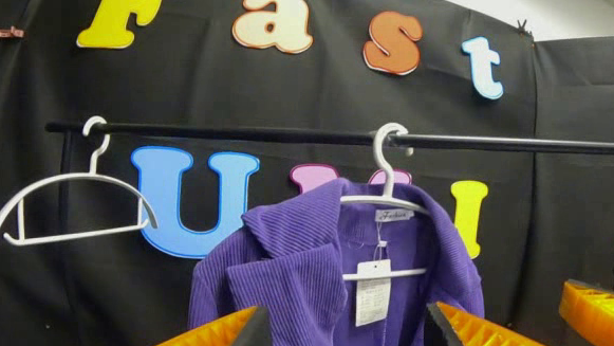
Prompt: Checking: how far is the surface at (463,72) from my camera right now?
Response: 1036 mm

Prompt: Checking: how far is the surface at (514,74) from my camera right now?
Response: 1059 mm

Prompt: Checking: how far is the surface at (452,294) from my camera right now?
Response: 355 mm

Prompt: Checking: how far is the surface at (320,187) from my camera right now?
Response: 324 mm

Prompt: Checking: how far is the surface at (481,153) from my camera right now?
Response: 976 mm

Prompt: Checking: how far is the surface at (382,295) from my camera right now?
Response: 368 mm

